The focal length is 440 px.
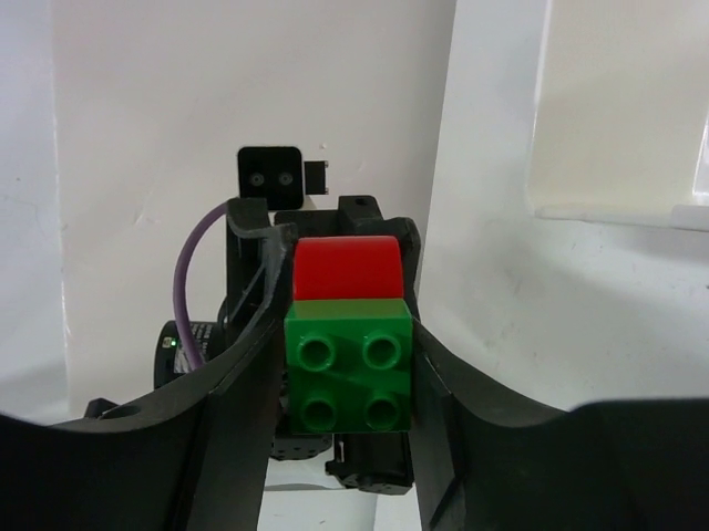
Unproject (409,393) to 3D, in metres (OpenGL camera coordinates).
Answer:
(0.014, -0.033, -0.115)

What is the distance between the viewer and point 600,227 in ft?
0.975

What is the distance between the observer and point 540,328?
14.27 inches

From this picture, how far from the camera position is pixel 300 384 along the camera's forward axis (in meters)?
0.115

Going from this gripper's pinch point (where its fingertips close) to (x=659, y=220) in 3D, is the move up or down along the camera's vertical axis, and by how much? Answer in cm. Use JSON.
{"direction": "up", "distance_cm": 3.5}

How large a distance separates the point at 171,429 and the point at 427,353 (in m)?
0.062

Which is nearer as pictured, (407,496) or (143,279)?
(407,496)

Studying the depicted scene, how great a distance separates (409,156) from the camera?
0.708m

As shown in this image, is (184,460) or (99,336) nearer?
(184,460)

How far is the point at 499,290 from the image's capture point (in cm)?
43.6

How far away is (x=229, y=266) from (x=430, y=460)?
0.165 meters

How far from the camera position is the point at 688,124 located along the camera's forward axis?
224mm

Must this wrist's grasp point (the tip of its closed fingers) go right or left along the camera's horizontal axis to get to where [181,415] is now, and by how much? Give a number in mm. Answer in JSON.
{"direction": "left", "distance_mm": 23}

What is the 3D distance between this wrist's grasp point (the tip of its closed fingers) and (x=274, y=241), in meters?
0.040

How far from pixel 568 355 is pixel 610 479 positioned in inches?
12.90

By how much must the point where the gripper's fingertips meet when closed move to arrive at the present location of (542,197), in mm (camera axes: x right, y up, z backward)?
(101, 56, -75)

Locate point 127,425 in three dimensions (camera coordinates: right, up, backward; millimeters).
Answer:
(-32, -22, -60)

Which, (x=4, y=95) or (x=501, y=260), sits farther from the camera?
(x=4, y=95)

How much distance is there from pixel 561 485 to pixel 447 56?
73.7cm

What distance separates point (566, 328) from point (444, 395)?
11.25 inches

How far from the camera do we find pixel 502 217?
1.434 feet

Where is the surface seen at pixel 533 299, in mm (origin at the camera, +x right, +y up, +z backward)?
(152, -26, -374)

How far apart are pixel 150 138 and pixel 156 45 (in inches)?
5.09

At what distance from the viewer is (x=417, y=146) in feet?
2.316

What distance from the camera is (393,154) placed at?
704 mm

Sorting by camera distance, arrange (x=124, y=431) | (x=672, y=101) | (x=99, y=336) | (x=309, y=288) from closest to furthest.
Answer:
(x=124, y=431), (x=309, y=288), (x=672, y=101), (x=99, y=336)

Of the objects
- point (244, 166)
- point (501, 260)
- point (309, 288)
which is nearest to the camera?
point (309, 288)
